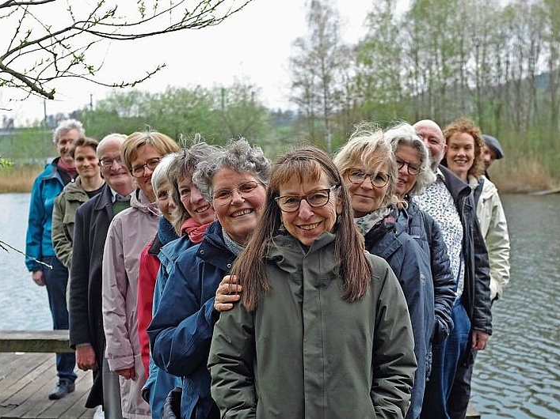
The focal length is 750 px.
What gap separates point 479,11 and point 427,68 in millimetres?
3418

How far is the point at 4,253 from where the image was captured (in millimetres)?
16789

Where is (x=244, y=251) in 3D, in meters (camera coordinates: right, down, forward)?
(-0.10, 0.12, 2.19)

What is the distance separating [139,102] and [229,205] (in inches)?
1046

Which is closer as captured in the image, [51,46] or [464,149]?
[51,46]

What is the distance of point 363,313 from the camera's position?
6.79ft

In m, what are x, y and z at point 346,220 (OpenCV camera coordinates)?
(0.19, 0.03, 2.20)

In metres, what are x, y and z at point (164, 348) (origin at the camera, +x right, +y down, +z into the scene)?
(-0.34, 0.41, 2.22)

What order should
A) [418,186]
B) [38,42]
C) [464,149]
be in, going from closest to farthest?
[38,42] → [418,186] → [464,149]

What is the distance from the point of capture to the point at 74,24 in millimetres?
2469

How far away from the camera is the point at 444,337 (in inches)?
111

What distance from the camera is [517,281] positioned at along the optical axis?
11.8m

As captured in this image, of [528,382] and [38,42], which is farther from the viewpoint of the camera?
[528,382]

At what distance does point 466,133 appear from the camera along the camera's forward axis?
4.01m

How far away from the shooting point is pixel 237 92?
32016mm

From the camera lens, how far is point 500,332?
9.07 m

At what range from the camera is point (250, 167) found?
7.89 ft

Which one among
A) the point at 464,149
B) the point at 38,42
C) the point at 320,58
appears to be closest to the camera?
the point at 38,42

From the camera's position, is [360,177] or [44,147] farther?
[44,147]

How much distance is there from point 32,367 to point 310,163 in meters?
4.02

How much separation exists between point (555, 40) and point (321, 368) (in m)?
35.0

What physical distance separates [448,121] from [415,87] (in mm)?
2179

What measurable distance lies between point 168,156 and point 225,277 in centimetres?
96
